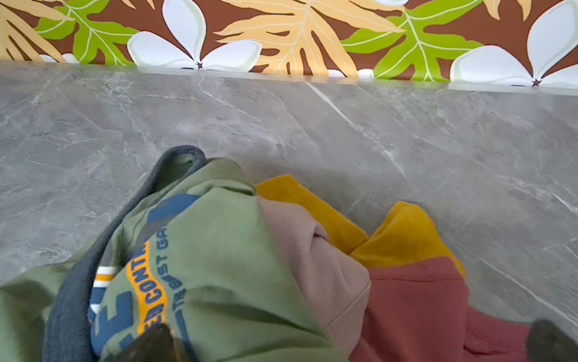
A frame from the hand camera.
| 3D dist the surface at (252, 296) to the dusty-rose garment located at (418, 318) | 11.7 centimetres. |
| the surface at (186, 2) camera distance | 50.8 centimetres. |
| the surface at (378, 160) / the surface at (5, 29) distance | 65.4 centimetres. |
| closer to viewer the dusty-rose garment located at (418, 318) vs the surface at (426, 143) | The dusty-rose garment located at (418, 318). |
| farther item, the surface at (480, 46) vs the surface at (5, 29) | The surface at (5, 29). |
